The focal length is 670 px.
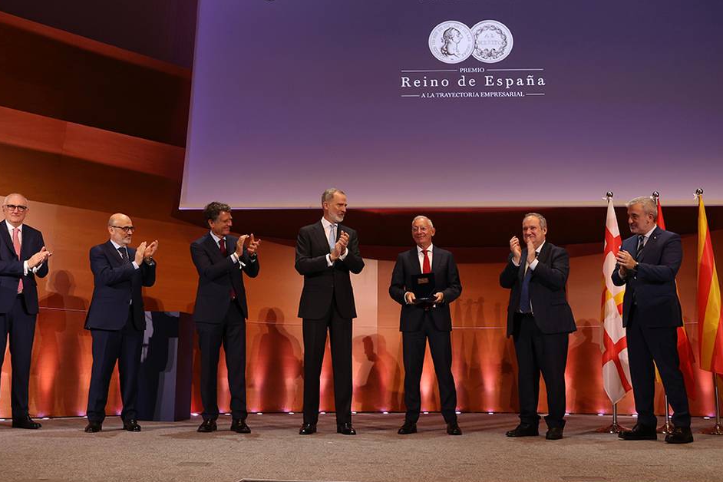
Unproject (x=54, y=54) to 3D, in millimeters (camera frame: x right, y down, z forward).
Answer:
(-2733, -1662, 5984)

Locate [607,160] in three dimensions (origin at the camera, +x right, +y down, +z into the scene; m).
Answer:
(1.97, -0.64, 5.36)

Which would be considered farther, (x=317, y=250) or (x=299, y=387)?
(x=299, y=387)

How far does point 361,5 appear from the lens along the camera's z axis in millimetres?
5747

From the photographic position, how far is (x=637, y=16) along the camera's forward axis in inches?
218

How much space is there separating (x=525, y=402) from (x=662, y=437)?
922 mm

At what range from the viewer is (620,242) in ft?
17.0

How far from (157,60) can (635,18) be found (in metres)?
4.40

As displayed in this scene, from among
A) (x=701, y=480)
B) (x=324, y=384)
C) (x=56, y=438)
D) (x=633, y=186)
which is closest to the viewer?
(x=701, y=480)

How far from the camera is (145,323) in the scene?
4692 mm

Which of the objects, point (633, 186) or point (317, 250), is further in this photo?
point (633, 186)

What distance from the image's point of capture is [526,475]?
8.38ft

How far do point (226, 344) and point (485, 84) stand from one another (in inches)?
118

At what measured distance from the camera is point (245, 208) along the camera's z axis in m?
5.48

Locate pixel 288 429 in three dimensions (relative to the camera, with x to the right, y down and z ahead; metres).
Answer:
(-0.49, 1.25, 4.49)

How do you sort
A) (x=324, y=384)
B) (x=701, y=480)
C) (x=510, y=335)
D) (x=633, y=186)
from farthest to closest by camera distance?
(x=324, y=384) > (x=633, y=186) > (x=510, y=335) > (x=701, y=480)

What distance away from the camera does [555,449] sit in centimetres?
348

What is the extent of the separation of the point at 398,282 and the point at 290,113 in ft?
6.13

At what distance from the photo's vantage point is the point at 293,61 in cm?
570

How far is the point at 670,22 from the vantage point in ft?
18.0

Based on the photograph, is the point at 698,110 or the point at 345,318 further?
the point at 698,110

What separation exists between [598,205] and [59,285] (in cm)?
439

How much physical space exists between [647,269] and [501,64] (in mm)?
2417
